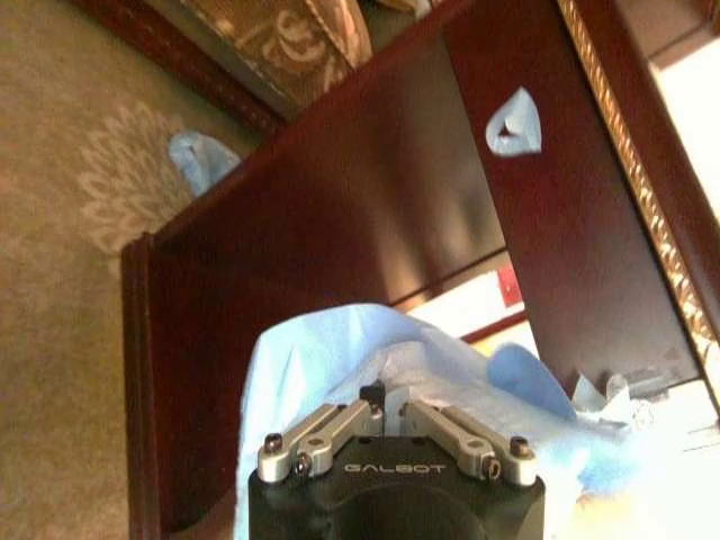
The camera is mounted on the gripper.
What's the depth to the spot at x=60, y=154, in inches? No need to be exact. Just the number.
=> 26
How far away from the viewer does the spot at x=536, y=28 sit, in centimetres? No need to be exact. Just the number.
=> 42
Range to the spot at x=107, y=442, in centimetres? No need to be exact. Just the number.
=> 59
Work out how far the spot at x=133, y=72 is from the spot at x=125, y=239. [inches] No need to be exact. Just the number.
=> 13
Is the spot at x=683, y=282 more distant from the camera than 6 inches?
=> Yes.
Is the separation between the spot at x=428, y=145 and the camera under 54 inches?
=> Yes.
